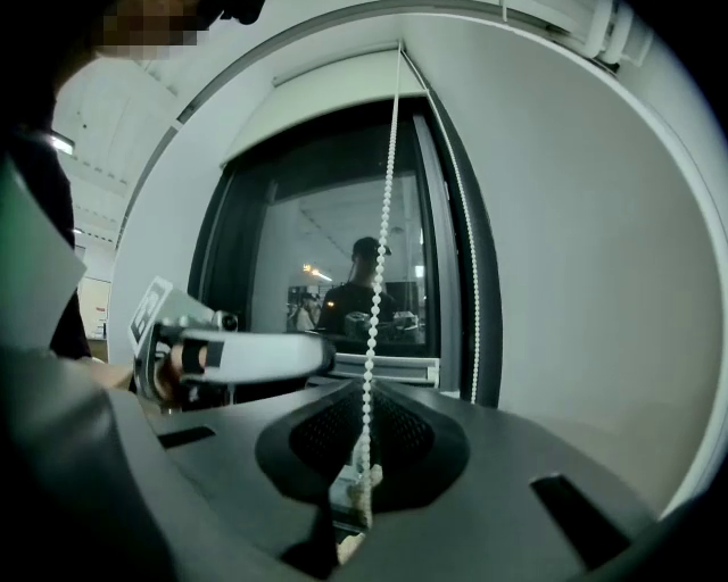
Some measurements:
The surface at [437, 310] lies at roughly 27 cm from the camera.
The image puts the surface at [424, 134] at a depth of 32 cm.
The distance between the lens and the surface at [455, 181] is 26 cm.
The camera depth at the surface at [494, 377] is 18 cm.
